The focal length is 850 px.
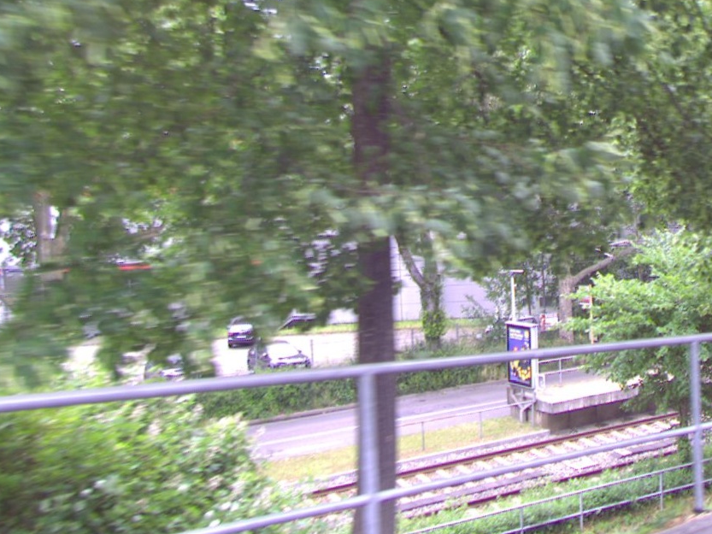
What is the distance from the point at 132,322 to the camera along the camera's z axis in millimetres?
3360

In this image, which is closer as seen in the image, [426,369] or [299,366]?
[426,369]

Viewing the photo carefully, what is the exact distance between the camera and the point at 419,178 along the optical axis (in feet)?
11.1

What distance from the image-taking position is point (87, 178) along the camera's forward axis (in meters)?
3.25

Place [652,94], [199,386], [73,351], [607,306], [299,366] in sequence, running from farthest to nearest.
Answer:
[299,366], [607,306], [199,386], [652,94], [73,351]

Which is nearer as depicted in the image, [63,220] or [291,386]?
[63,220]

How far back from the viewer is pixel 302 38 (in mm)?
2412

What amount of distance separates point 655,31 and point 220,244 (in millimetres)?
1585

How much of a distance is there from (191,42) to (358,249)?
1.16 m

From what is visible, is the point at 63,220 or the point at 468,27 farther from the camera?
the point at 63,220

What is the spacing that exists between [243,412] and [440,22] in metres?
30.1

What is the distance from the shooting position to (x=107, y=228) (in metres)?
3.54

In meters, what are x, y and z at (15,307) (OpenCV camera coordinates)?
(-1.17, 0.13, 3.16)

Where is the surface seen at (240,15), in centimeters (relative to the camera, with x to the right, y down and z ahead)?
(-50, -108, 388)

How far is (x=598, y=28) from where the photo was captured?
2.33 m

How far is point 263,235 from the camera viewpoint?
313 cm

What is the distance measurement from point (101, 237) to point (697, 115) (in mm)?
3247

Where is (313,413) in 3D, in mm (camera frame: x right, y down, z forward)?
(-1473, 5256, 32437)

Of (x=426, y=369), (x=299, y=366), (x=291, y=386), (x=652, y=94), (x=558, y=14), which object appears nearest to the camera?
(x=558, y=14)

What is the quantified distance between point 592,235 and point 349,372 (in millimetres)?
28487

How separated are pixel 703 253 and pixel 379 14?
665 cm

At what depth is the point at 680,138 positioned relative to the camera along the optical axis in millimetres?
4553

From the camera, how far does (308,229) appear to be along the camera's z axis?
10.6 feet
